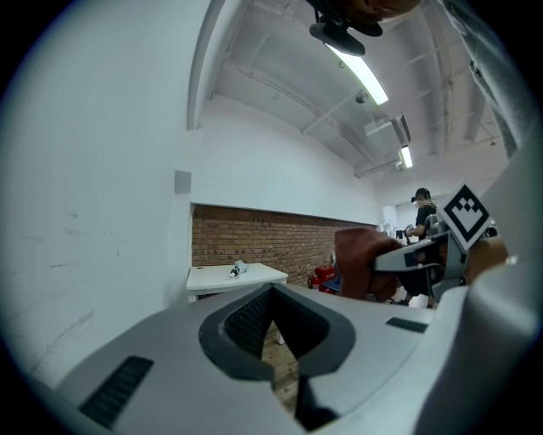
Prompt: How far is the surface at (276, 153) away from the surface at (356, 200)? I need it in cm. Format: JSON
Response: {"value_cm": 267}

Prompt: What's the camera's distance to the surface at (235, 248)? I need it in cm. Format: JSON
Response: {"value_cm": 154}

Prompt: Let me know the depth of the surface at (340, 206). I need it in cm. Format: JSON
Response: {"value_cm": 264}

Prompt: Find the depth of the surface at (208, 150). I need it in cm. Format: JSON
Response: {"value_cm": 139}

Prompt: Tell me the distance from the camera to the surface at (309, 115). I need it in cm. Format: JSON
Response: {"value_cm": 206}

